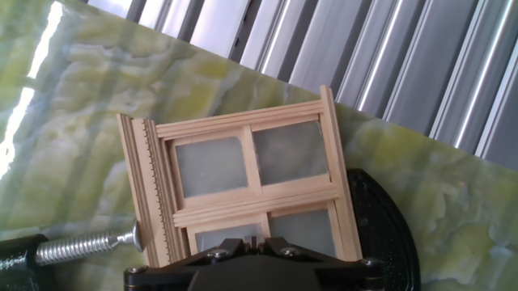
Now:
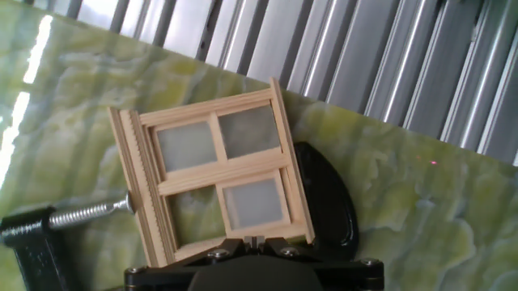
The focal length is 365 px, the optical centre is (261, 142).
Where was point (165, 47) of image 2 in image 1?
[192, 42]
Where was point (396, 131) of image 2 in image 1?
[469, 160]
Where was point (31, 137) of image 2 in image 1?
[22, 146]
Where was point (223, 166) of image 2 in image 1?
[256, 194]
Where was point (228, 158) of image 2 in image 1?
[262, 184]
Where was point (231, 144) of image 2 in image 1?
[265, 167]
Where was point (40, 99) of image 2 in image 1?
[38, 99]
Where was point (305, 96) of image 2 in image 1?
[360, 111]
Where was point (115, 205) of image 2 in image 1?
[119, 238]
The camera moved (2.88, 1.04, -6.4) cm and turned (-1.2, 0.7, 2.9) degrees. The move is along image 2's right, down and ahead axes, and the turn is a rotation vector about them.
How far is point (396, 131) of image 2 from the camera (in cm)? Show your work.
Match in image 1: (469, 160)
Lens distortion: small
Corrected for the turn = (469, 160) rotated by (1.2, -0.7, -2.9) degrees = (463, 142)
Parallax in x = 463 - 396 = 67 px
Pixels from centre = 463 - 261 = 202 px
Depth = (focal length · move right - pixels from centre · move ahead) / parallax = (365 · 2.88 - 202 · (-6.4)) / 67 = (1051.2 - (-1292.8)) / 67 = 2344 / 67 = 35.0 cm
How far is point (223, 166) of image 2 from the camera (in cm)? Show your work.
Match in image 1: (256, 194)
Lens distortion: small
Corrected for the turn = (256, 194) rotated by (1.2, -0.7, -2.9) degrees = (254, 187)
Parallax in x = 254 - 223 = 31 px
Pixels from centre = 254 - 261 = -7 px
Depth = (focal length · move right - pixels from centre · move ahead) / parallax = (365 · 2.88 - (-7) · (-6.4)) / 31 = (1051.2 - 44.8) / 31 = 1006.4 / 31 = 32.5 cm
